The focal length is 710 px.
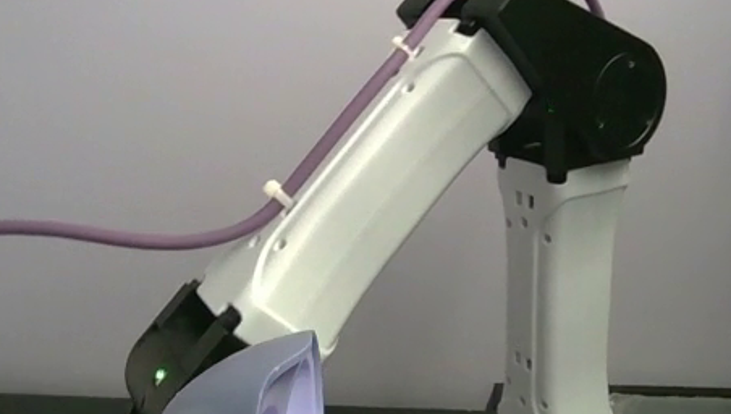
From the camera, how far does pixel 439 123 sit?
33.4 centimetres

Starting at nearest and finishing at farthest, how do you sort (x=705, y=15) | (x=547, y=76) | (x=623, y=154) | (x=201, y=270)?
(x=547, y=76) → (x=623, y=154) → (x=705, y=15) → (x=201, y=270)

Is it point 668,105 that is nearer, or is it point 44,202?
point 668,105

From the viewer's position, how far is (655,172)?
28.36 inches

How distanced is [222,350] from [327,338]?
53mm

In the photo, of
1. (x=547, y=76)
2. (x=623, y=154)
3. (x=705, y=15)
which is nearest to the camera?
(x=547, y=76)

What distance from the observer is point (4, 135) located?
81.8 centimetres

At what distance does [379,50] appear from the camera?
73.3 centimetres

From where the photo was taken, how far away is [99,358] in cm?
87.9

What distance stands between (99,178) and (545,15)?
625mm

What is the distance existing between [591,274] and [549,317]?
0.04m

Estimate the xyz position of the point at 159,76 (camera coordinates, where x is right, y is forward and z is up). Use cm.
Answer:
(-22.1, 77.4, 14.0)

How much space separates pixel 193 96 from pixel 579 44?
0.52m

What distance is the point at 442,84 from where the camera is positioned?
32.9cm

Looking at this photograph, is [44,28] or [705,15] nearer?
[705,15]

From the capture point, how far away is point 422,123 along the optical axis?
331mm

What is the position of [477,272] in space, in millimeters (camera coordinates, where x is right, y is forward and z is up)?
(127, 783, -74)

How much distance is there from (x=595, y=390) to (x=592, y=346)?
0.102 ft

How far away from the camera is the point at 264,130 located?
77.5cm

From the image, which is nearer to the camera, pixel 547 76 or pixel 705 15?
pixel 547 76

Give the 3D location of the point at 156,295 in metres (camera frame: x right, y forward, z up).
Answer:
(-0.247, 0.845, -0.105)

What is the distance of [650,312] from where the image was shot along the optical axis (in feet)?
2.50

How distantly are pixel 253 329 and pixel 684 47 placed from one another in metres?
0.57
